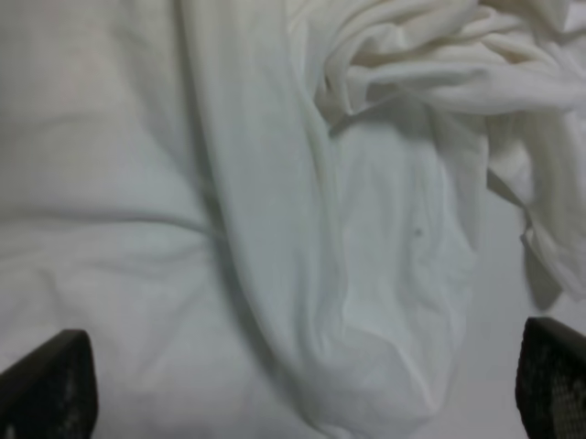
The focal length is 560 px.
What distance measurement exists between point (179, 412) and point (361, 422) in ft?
0.280

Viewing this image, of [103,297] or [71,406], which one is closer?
[71,406]

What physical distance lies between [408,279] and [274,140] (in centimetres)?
10.5

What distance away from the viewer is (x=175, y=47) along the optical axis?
231 mm

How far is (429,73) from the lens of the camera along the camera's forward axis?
23.5 centimetres

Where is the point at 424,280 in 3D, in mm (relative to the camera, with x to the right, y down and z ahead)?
(65, 31, 283)

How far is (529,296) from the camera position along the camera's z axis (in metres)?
0.318

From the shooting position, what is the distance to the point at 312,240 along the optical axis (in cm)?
23.8

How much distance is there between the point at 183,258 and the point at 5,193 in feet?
0.251

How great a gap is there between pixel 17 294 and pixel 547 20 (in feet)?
0.880

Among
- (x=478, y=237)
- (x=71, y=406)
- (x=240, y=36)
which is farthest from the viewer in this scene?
(x=478, y=237)

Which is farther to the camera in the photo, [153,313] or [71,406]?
[153,313]

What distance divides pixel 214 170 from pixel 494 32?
0.141m

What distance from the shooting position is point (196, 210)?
24.8cm

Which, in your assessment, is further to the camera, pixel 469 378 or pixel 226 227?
pixel 469 378

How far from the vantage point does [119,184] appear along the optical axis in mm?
238

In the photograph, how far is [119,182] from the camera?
23.8 centimetres

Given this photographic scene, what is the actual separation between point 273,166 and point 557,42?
0.529ft

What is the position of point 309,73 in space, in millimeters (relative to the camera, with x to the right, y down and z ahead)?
(6, -61, 233)

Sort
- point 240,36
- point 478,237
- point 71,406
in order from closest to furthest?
1. point 71,406
2. point 240,36
3. point 478,237

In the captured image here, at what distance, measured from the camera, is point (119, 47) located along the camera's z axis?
229 millimetres

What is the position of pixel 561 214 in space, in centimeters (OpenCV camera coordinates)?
(13.5, -0.3, 28.5)

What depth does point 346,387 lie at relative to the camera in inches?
9.70
